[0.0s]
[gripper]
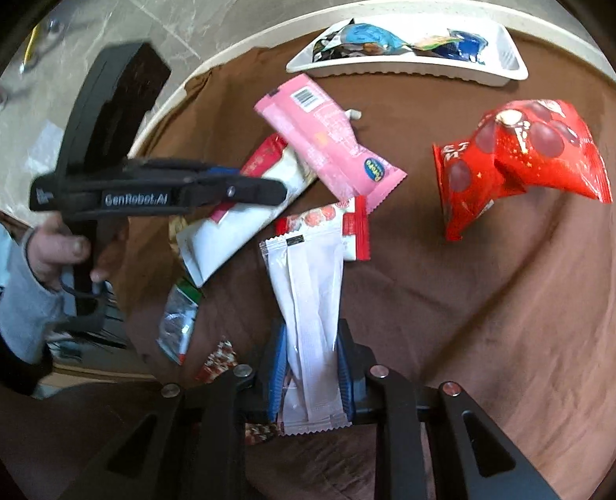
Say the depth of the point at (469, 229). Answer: Somewhere near 12.4 cm.
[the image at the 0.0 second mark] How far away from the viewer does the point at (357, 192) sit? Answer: 15.5 cm.
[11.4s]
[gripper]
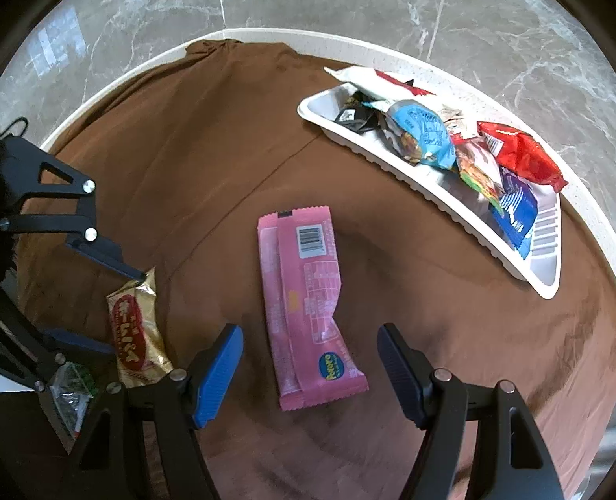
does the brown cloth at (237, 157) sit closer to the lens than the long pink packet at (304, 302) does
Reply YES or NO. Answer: NO
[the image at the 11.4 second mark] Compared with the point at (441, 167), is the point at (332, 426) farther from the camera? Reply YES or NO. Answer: NO
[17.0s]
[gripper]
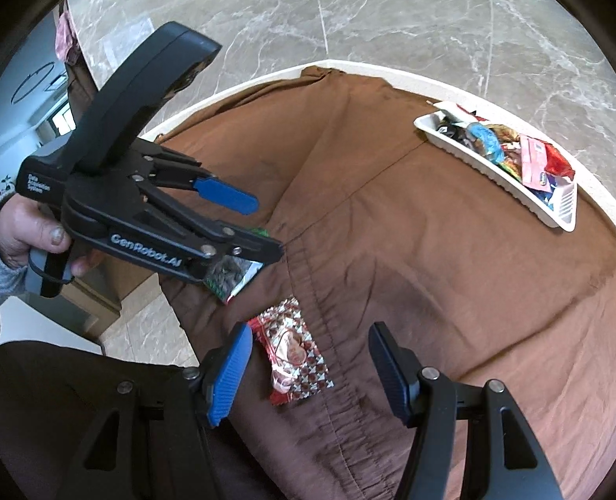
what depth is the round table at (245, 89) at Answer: Maybe 48.9 cm.
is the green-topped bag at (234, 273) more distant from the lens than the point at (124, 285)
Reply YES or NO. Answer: NO
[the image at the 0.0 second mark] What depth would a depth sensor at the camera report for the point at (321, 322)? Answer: 10.4 cm from the camera.
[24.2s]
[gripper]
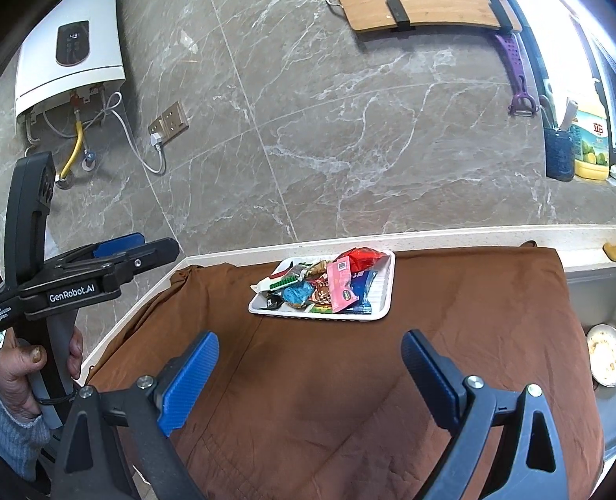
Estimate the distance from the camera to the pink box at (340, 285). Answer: Maybe 40.7 cm.
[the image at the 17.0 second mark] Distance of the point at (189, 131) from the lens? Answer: Estimated at 44.5 cm.
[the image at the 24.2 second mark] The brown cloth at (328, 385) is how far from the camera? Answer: 29.5 cm, roughly.
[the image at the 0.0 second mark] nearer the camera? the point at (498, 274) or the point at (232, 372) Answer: Looks like the point at (232, 372).
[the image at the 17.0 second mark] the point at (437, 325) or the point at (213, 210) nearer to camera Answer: It looks like the point at (437, 325) is nearer.
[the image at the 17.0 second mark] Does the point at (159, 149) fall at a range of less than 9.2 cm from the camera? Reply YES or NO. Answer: NO
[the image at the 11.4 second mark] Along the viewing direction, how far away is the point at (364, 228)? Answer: About 16.4 cm from the camera.
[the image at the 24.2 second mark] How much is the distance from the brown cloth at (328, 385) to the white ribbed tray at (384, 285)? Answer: Roughly 21.7 cm.
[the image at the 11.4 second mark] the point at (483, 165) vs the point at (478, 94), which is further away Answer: I'd go with the point at (478, 94).
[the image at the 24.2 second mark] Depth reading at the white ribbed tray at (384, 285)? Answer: 43.2 cm or so.
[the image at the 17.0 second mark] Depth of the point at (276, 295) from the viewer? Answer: Close to 19.5 cm.
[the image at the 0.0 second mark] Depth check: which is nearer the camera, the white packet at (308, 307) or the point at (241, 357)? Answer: The white packet at (308, 307) is nearer.
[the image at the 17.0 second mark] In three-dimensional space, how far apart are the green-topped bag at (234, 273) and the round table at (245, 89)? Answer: My estimate is 52.3 cm.
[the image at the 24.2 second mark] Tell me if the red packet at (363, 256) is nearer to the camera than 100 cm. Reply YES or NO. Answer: YES
